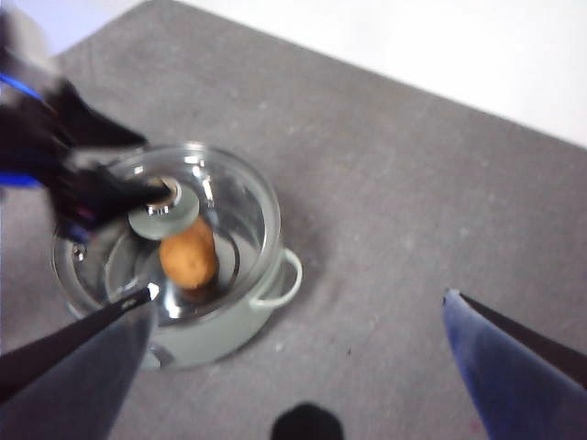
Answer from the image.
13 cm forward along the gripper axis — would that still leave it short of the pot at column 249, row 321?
yes
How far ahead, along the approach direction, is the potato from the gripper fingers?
about 30.5 cm
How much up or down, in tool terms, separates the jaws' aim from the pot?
down 19.5 cm
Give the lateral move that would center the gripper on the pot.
left 5.6 cm
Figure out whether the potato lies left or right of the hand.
left
